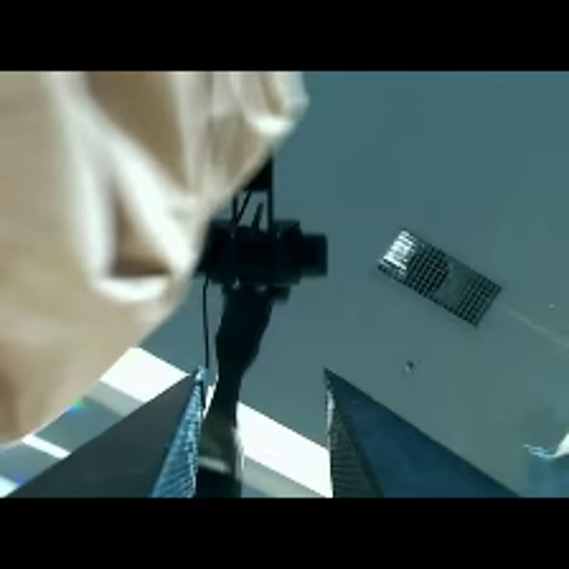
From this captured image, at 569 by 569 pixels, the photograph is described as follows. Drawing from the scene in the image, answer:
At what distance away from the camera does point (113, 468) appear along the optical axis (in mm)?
107

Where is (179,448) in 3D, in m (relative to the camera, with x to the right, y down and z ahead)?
(-0.016, 0.030, 0.134)

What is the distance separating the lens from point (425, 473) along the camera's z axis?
4.17 inches

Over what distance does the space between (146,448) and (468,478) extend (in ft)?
0.199

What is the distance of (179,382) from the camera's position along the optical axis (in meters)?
0.154

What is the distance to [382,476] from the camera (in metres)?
0.112

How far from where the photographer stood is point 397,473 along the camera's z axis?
106 mm

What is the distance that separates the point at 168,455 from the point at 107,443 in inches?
0.54

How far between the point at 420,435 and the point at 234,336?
213 millimetres

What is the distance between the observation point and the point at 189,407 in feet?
0.461

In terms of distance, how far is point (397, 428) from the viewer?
126 mm

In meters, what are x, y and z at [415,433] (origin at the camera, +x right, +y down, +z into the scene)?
(0.036, 0.025, 0.124)

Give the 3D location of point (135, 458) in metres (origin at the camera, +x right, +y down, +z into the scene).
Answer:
(-0.021, 0.027, 0.111)

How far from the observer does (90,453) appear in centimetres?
11.3

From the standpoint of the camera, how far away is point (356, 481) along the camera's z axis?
13.1cm
